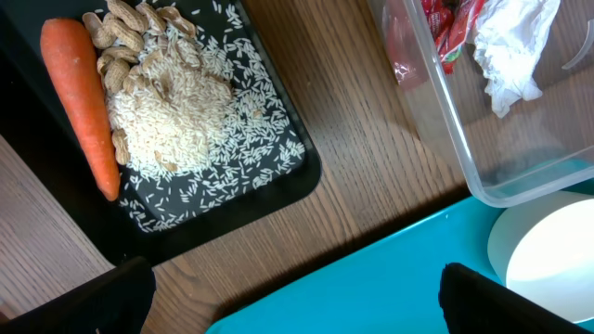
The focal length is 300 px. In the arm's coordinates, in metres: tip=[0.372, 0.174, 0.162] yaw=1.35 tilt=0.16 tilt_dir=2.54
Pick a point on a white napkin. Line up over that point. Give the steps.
White napkin: at (514, 21)
Going straight down, the gripper lands at: (285, 148)
Offset right in the picture ≈ 0.155 m
Offset up in the picture ≈ 0.095 m
Picture right, in the arm's axes = (cos(yaw), sin(yaw)) = (cos(1.35), sin(1.35)) = (0.219, 0.976)
Picture up, in the arm's axes = (-sin(yaw), cos(yaw)) = (-0.976, 0.219)
Move = offset right * picture right + offset up * picture up = 0.155 * (0.219, 0.976) + 0.095 * (-0.976, 0.219) = (-0.059, 0.172) m
New position = tip + move = (0.372, 0.174) + (-0.059, 0.172) = (0.313, 0.346) m
Length of the move = sqrt((-0.059)^2 + 0.172^2) = 0.182 m
Lined up already (within 0.02 m)? 0.182 >= 0.02, so no
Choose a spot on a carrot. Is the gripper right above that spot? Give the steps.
Carrot: at (69, 55)
Going straight down, the gripper lands at: (285, 148)
Offset right in the picture ≈ -0.144 m
Offset up in the picture ≈ 0.071 m
Picture right, in the arm's axes = (cos(yaw), sin(yaw)) = (cos(1.35), sin(1.35)) = (0.219, 0.976)
Picture up, in the arm's axes = (-sin(yaw), cos(yaw)) = (-0.976, 0.219)
Move = offset right * picture right + offset up * picture up = -0.144 * (0.219, 0.976) + 0.071 * (-0.976, 0.219) = (-0.101, -0.125) m
New position = tip + move = (0.372, 0.174) + (-0.101, -0.125) = (0.271, 0.049) m
Length of the move = sqrt((-0.101)^2 + (-0.125)^2) = 0.161 m
Lined up (within 0.02 m)? 0.161 >= 0.02, so no
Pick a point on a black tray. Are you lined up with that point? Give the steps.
Black tray: at (35, 129)
Going straight down, the gripper lands at: (285, 148)
Offset right in the picture ≈ -0.189 m
Offset up in the picture ≈ 0.018 m
Picture right, in the arm's axes = (cos(yaw), sin(yaw)) = (cos(1.35), sin(1.35)) = (0.219, 0.976)
Picture up, in the arm's axes = (-sin(yaw), cos(yaw)) = (-0.976, 0.219)
Move = offset right * picture right + offset up * picture up = -0.189 * (0.219, 0.976) + 0.018 * (-0.976, 0.219) = (-0.059, -0.181) m
New position = tip + move = (0.372, 0.174) + (-0.059, -0.181) = (0.313, -0.007) m
Length of the move = sqrt((-0.059)^2 + (-0.181)^2) = 0.190 m
Lined up (within 0.02 m)? 0.190 >= 0.02, so no
